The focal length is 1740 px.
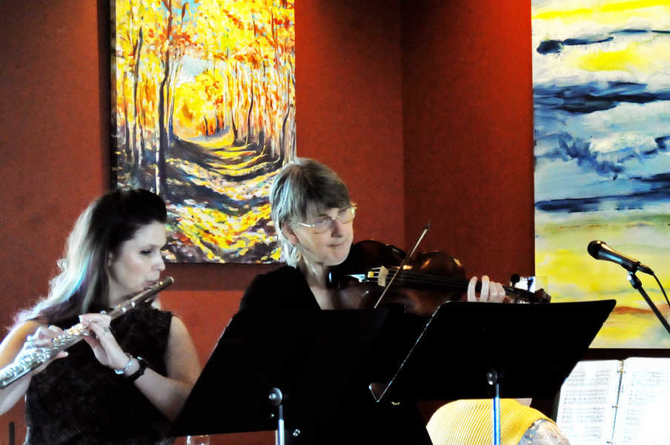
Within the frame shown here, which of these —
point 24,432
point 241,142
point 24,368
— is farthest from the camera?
point 241,142

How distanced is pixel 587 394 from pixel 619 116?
1652mm

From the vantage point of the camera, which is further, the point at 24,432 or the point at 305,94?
the point at 305,94

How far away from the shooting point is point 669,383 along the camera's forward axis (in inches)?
248

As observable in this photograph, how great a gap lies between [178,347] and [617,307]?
371cm

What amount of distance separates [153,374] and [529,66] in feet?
14.9

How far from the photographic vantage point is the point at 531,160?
26.2 feet

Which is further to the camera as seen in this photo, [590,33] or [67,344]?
[590,33]

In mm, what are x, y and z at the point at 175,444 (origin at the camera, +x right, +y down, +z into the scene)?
(-612, 850, 6674)

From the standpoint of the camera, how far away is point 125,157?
6.71 metres

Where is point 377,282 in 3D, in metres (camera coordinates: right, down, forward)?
(0.12, 0.17, 4.98)

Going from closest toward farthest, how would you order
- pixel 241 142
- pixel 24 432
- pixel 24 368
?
pixel 24 368
pixel 24 432
pixel 241 142

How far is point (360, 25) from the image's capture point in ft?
28.2

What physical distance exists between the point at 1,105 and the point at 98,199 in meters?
1.96

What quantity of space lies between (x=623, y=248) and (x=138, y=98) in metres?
2.21

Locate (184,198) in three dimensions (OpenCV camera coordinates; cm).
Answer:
(-61, -10, 703)

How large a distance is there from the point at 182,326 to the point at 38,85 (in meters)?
2.31

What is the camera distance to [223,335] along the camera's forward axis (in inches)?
133

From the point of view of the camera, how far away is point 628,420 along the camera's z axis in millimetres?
6244

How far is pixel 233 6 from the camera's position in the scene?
24.4ft

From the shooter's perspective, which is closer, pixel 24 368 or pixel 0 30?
pixel 24 368

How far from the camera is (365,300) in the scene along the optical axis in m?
4.75

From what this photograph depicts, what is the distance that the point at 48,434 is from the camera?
3.91 m
